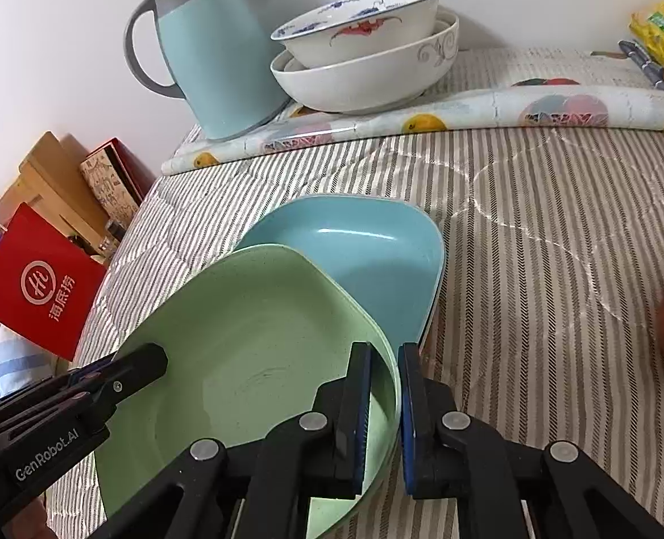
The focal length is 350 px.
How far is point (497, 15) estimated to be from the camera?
312 mm

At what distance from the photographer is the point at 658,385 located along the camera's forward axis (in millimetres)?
118

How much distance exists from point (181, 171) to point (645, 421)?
499 millimetres

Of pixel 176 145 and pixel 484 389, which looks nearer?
pixel 484 389

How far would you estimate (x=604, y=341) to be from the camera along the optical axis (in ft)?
0.48

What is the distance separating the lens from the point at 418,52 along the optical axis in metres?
0.24

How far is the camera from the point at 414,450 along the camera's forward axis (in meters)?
0.07

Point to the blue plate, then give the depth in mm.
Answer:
(370, 252), 226 mm

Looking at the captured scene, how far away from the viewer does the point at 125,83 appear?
50.8 cm

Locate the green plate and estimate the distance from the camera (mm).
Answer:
[245,355], 168 mm

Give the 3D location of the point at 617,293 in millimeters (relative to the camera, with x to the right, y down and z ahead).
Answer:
(164, 15, 154)

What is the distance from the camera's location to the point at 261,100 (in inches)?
14.96

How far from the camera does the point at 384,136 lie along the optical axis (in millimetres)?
299

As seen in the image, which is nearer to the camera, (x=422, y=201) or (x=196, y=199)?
(x=422, y=201)

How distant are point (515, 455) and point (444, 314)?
133 millimetres

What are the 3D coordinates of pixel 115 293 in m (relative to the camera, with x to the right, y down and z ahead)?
(-0.244, 0.027, 0.337)

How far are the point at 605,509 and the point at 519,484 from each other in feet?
0.07

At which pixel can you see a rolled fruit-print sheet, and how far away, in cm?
(490, 113), 24.6 cm

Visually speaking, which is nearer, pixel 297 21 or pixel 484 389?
pixel 484 389

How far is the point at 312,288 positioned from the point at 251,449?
9.1 cm
